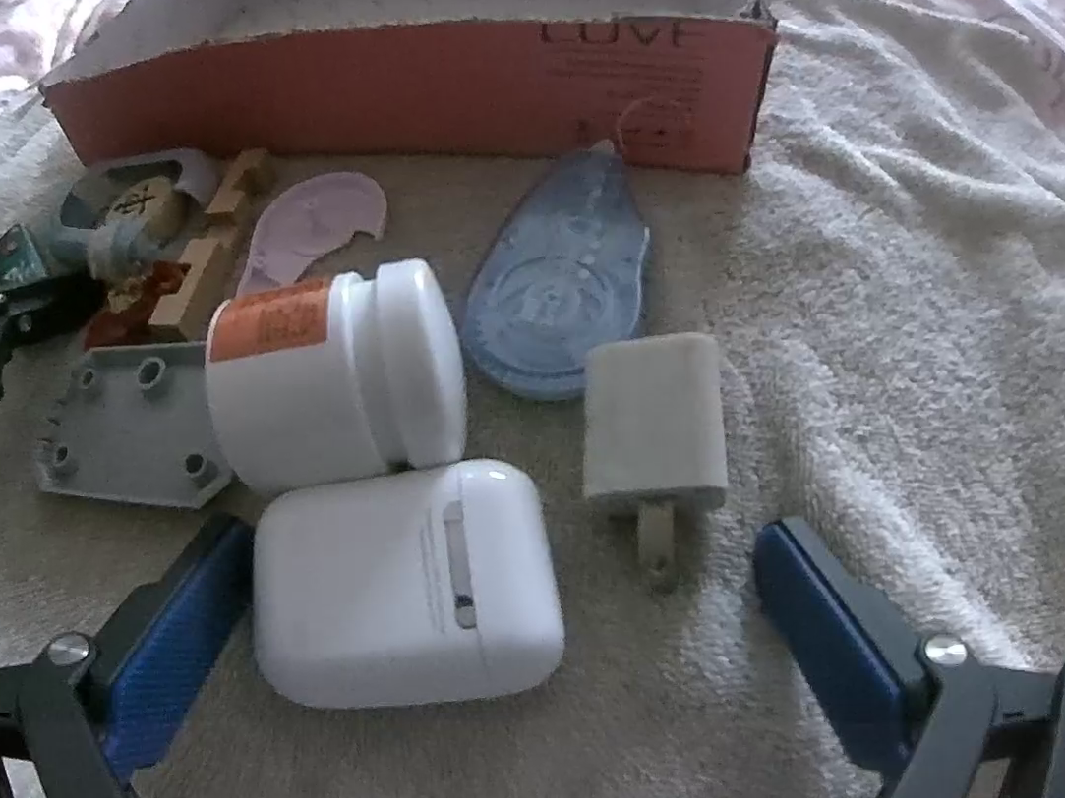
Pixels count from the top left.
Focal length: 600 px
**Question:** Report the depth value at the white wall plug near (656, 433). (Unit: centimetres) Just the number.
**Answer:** 10.3

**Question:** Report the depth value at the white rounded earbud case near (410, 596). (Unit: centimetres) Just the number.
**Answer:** 8.9

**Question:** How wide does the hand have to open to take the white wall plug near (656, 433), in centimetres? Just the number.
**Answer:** 2.5

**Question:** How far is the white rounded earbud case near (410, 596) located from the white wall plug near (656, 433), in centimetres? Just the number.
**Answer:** 5.0

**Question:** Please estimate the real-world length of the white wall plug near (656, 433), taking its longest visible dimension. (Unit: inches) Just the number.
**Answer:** 1.9

